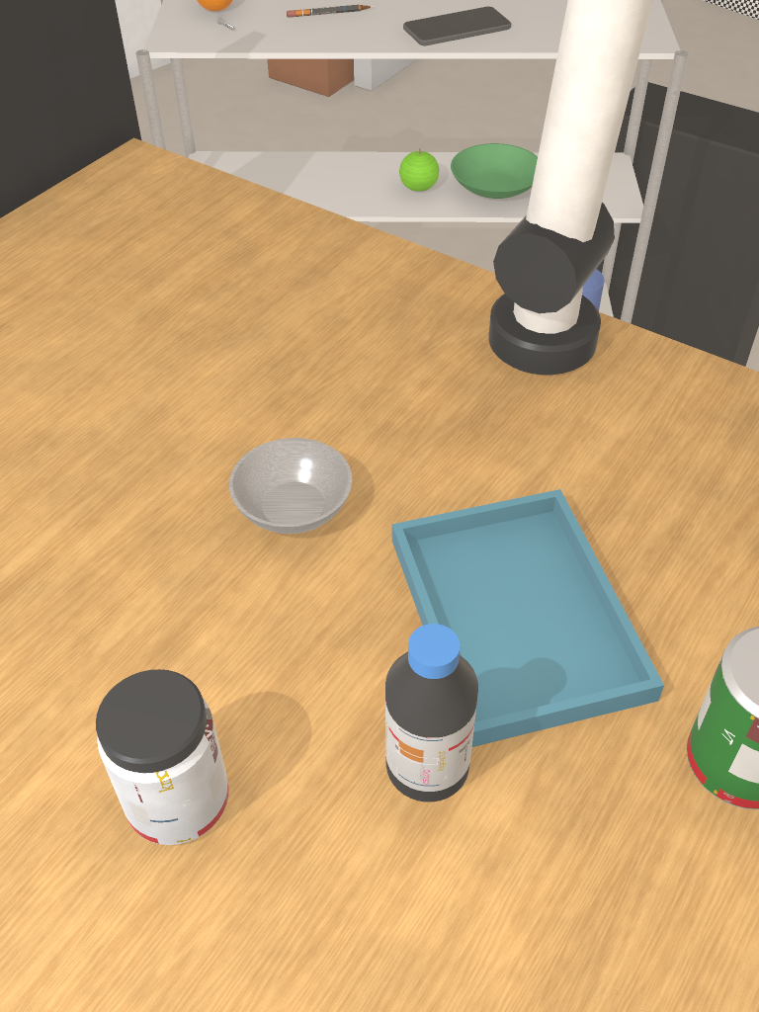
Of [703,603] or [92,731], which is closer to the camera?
[92,731]

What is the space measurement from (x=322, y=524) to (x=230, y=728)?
183mm

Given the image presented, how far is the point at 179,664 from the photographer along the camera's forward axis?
760 mm

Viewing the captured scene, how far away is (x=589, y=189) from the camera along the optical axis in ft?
2.785

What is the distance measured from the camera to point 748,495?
2.848 ft

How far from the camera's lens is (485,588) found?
0.801 m

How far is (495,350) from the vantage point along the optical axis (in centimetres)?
98.6

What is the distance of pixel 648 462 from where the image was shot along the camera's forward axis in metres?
0.896

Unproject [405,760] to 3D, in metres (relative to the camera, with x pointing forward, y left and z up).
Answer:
(0.653, -0.017, -0.161)

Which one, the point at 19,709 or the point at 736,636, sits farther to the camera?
the point at 19,709

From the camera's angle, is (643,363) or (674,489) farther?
(643,363)

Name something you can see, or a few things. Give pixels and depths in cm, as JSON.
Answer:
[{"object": "tray", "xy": [527, 614], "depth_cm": 78.4}, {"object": "bottle", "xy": [430, 716], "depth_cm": 61.1}]

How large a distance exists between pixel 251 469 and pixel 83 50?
0.610 metres

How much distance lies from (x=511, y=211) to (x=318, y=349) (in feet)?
2.770

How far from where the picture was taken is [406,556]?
31.49 inches

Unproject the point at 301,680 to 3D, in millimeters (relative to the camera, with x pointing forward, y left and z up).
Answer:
(750, 56, -126)

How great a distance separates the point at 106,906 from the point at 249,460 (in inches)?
14.43

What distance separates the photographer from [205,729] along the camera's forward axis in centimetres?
61.3
